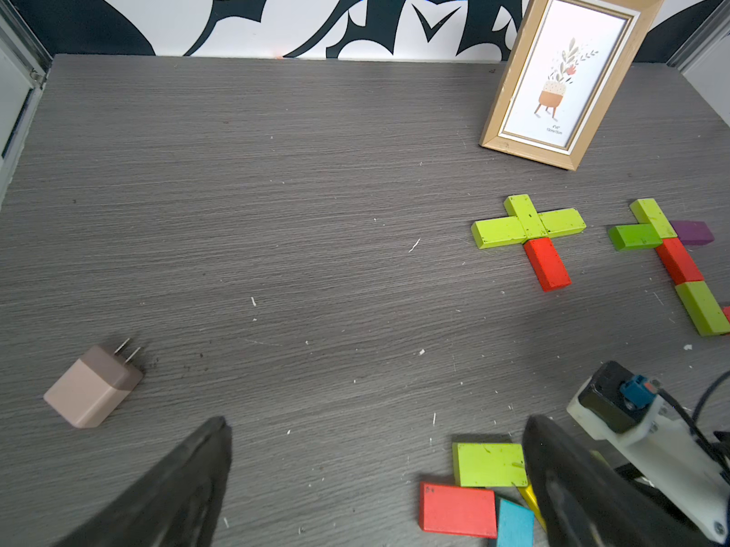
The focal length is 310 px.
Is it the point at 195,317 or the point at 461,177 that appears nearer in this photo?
the point at 195,317

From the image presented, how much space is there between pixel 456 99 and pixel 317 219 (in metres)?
0.314

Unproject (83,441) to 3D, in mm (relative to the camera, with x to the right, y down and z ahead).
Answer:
(-225, 126, 254)

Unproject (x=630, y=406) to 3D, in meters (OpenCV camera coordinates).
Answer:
(0.176, 0.082, 0.200)

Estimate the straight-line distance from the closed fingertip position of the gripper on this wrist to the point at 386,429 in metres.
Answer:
0.203

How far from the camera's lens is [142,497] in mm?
66

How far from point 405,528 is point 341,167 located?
36.2 centimetres

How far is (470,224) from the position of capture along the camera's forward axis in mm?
381

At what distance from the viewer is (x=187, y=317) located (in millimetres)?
302

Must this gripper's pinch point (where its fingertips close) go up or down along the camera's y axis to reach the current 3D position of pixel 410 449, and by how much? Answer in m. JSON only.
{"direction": "down", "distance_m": 0.099}

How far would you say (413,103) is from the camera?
1.540ft

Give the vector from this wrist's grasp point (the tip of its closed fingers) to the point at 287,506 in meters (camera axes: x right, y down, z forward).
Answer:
(-0.064, 0.126, 0.155)

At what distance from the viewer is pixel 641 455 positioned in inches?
7.80

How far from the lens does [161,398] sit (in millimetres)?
272

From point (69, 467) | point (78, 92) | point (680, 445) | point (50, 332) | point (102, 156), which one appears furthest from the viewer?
point (78, 92)

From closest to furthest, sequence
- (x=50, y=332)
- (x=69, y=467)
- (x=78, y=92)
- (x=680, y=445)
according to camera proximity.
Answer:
(x=680, y=445) → (x=69, y=467) → (x=50, y=332) → (x=78, y=92)

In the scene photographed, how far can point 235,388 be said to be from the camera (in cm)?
28.1

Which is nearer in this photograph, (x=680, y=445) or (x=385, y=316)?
(x=680, y=445)

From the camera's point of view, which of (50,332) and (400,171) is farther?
(400,171)

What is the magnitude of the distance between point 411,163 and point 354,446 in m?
0.324

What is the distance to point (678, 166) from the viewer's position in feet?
1.570

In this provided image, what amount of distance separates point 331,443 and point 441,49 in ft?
1.924

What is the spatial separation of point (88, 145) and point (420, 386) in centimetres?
47.1

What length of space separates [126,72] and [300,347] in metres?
0.458

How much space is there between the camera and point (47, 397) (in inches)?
9.58

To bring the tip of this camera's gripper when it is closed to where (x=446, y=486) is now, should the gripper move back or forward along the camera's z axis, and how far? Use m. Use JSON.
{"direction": "forward", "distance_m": 0.159}

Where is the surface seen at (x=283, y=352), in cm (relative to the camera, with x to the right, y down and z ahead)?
(-7.7, 7.0, 29.8)
